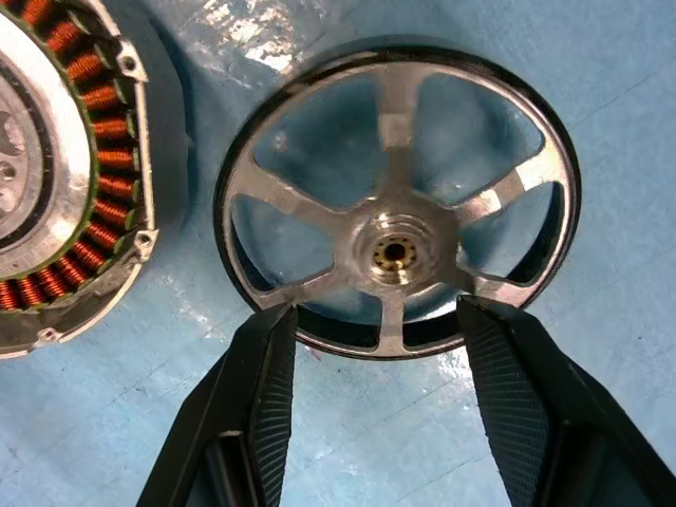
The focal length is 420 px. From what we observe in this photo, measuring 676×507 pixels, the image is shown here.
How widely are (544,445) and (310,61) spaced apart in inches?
3.78

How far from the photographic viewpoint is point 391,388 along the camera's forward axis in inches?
5.83

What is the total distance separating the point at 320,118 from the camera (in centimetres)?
10.8

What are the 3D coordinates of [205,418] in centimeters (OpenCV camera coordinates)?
(-2.0, 2.5, 6.4)

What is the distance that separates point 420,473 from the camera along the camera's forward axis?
0.548 feet

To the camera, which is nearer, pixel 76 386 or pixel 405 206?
pixel 405 206

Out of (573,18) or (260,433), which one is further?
(573,18)

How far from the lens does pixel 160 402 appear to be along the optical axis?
0.148 meters

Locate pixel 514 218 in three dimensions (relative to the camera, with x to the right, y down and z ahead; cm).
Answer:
(5.1, -1.1, 11.9)

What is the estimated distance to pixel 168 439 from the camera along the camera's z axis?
0.210 ft

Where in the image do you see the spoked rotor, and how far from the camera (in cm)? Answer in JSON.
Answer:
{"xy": [395, 251], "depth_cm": 9.9}

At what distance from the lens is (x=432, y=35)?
10.2 cm

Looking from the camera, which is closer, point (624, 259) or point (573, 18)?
point (573, 18)

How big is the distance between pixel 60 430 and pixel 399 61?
6.65 inches

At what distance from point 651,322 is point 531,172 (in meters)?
0.088

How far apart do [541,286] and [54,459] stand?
183mm

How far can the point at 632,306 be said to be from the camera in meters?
0.137

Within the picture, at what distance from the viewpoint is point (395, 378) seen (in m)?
0.146
